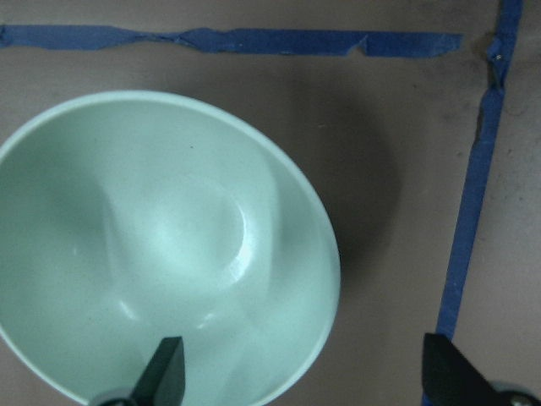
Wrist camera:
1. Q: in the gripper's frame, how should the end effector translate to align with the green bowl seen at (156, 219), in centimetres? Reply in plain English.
Roughly 6.7 cm left and 4.8 cm up.
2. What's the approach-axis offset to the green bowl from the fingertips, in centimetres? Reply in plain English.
Around 3.2 cm to go.
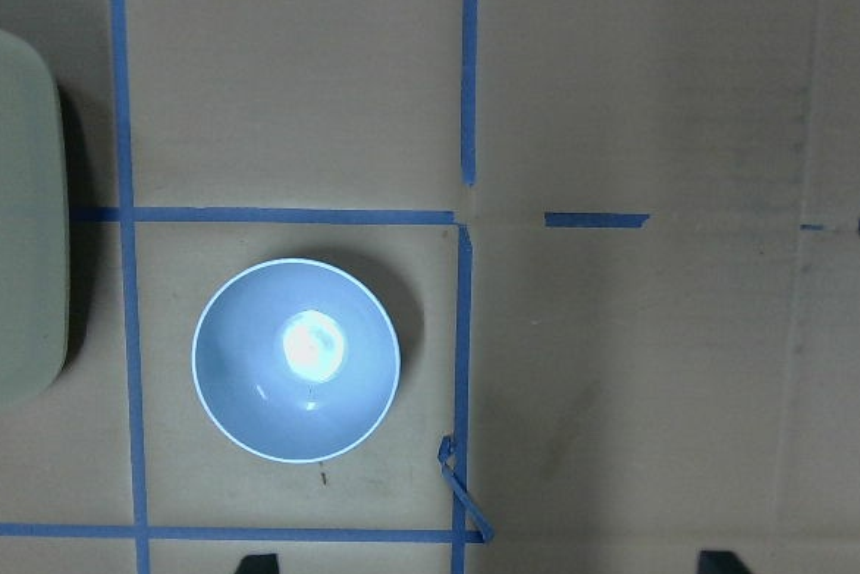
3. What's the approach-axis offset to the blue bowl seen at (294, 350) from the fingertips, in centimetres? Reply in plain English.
Around 33.6 cm to go.
